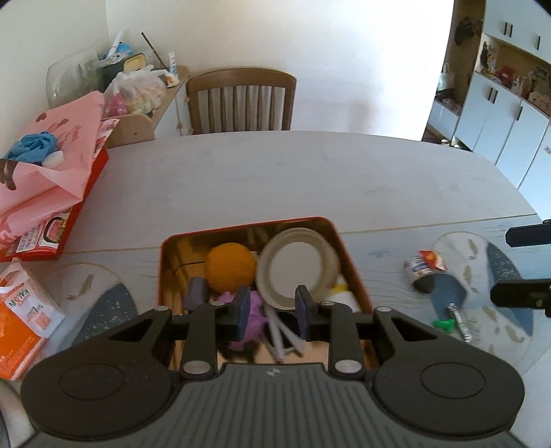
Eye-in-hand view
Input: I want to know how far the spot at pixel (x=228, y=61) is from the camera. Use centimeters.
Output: 91.6 cm
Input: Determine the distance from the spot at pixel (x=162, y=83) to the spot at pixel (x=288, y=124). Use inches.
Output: 23.5 in
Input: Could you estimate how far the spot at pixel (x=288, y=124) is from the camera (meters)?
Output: 1.060 m
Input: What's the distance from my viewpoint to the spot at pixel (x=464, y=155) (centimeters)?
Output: 56.8 cm
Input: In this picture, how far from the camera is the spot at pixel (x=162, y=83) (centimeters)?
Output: 60.4 cm
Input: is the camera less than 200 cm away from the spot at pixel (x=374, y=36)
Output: yes
